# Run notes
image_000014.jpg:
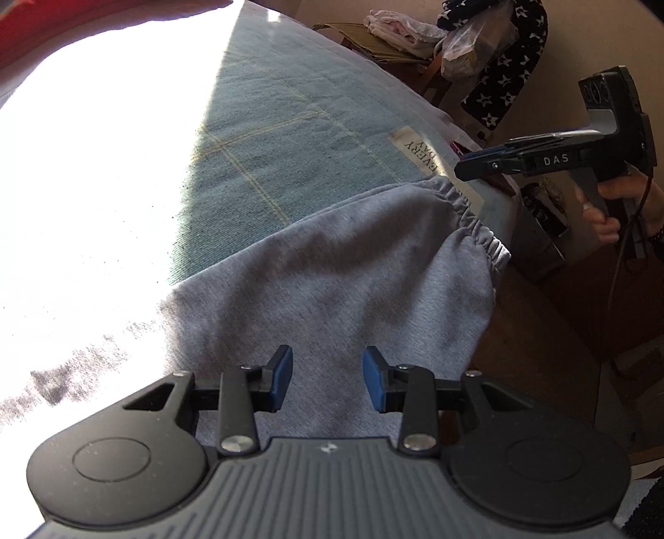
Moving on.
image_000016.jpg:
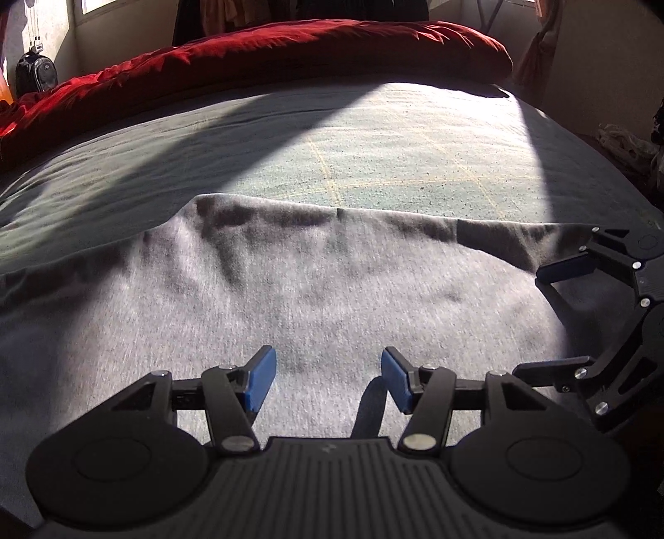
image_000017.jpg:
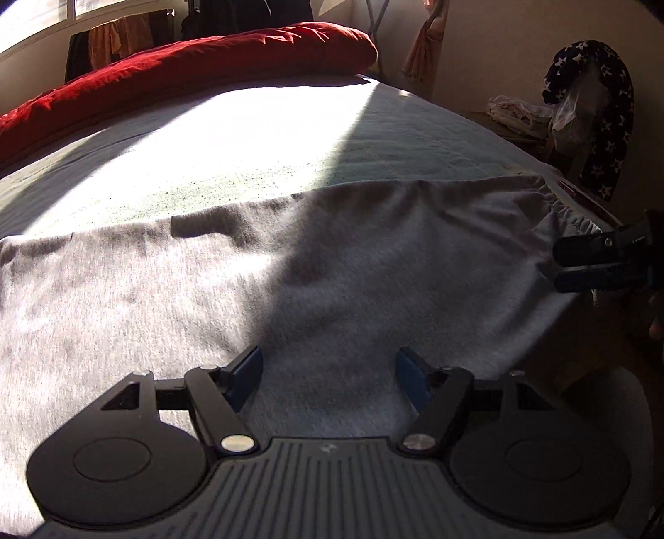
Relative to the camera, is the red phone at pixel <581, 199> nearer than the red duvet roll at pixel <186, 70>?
yes
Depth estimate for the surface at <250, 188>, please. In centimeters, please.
27.3 cm
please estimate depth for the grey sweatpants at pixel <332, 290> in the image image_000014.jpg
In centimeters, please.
22.9 cm
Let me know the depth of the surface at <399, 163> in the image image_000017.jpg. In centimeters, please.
33.7 cm
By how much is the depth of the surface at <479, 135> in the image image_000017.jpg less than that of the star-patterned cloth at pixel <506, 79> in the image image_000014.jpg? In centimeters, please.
24.0 cm
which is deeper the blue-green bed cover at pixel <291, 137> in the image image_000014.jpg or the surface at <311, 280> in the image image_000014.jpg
the blue-green bed cover at pixel <291, 137> in the image image_000014.jpg
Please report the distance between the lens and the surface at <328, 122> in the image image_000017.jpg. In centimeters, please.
42.8 cm
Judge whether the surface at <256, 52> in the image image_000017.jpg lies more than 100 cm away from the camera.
no
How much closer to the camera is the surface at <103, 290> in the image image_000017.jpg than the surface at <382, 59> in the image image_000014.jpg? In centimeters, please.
63.2 cm
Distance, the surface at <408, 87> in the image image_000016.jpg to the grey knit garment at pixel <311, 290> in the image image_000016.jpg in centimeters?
59.4 cm
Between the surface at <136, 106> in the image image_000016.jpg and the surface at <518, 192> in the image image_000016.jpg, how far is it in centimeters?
76.3 cm
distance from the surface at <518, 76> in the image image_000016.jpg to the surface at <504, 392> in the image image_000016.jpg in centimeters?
233.1 cm
